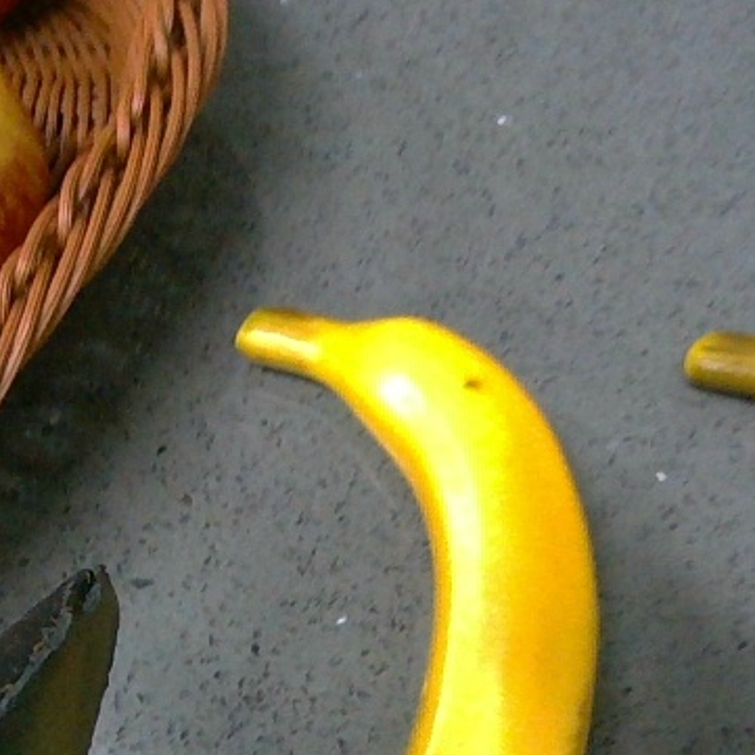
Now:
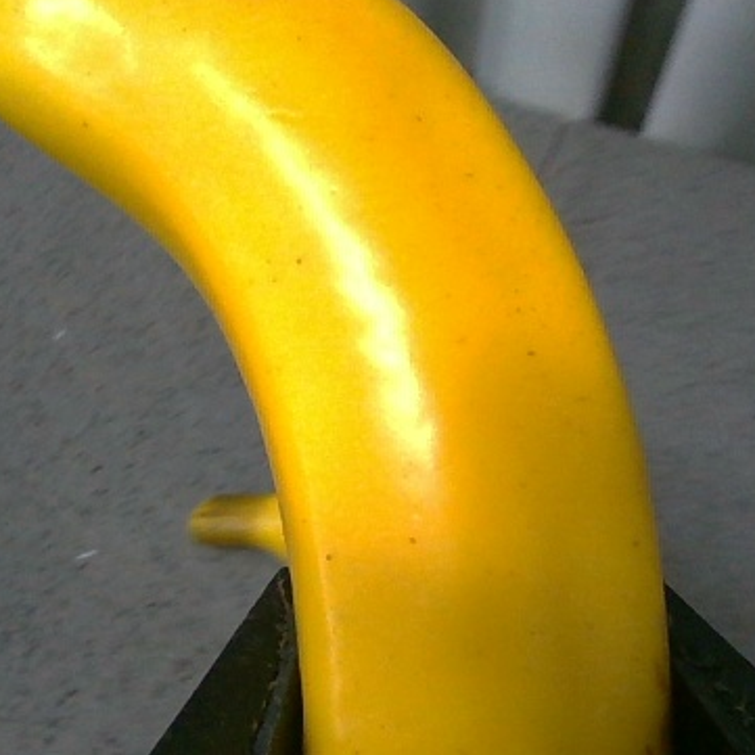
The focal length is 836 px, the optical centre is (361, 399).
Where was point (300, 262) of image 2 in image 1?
moved
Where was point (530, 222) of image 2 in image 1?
moved
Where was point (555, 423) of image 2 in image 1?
moved
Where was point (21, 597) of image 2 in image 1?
hidden
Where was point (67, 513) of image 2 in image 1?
[526, 319]
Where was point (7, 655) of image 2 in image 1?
hidden
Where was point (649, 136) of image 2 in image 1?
out of view
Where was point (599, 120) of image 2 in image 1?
out of view
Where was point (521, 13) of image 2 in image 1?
out of view
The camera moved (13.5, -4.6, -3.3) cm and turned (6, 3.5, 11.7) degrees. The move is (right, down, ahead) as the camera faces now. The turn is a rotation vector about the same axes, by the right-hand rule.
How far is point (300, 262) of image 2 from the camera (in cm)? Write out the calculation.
In image 1: it moved, so can't triangulate
Estimated depth ≈ 7.3 cm
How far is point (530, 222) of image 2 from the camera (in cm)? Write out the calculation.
In image 1: it moved, so can't triangulate
Estimated depth ≈ 7.6 cm
